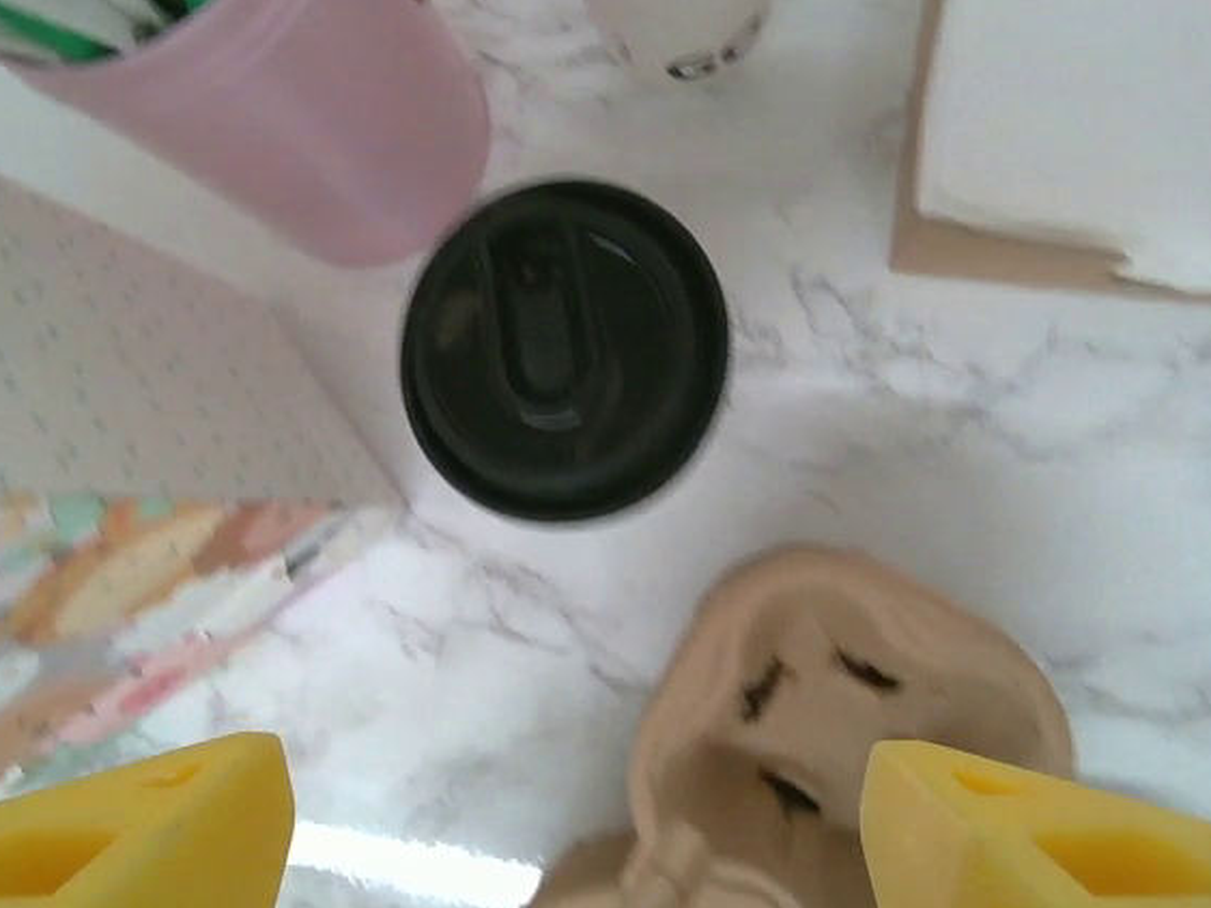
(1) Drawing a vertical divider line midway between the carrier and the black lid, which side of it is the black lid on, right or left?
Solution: left
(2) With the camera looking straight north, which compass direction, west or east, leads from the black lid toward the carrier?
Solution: east
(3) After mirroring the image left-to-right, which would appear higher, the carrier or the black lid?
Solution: the black lid
